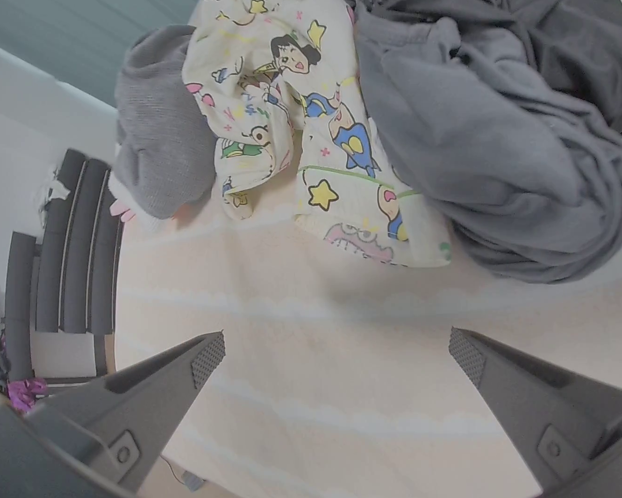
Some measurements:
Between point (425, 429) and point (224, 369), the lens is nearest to point (425, 429).
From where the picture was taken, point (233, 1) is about 18 cm away.
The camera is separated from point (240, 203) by 21 cm.
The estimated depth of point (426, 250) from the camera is 12 cm.
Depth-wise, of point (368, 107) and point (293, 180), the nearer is point (368, 107).
